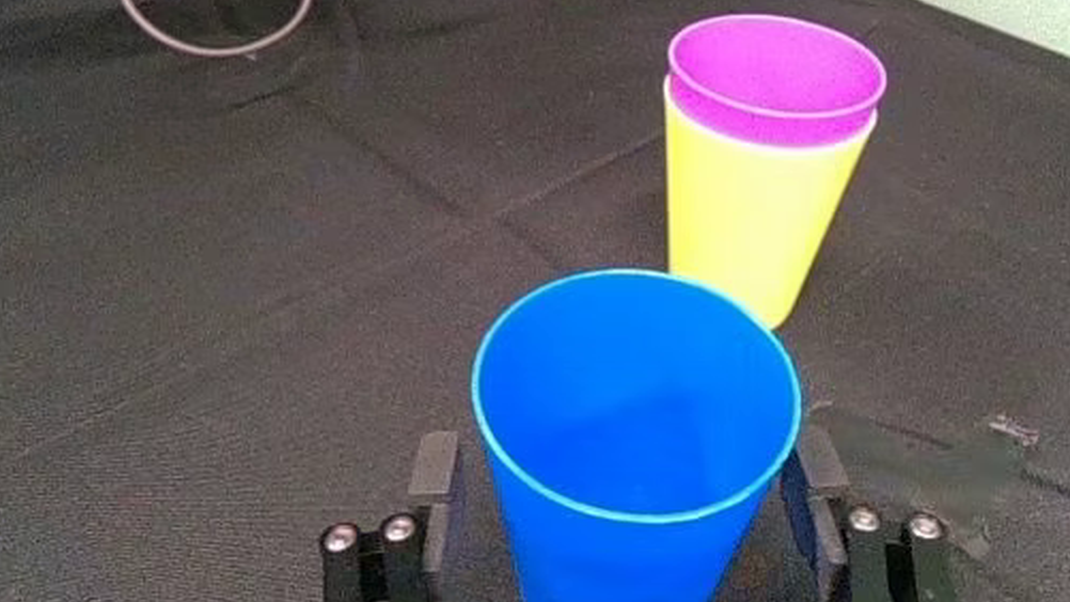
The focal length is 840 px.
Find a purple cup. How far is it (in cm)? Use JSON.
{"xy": [767, 80], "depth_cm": 28.1}
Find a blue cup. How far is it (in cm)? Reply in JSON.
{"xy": [635, 400], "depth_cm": 20.9}
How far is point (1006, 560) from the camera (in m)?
0.223
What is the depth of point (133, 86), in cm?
40.7
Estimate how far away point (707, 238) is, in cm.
26.3
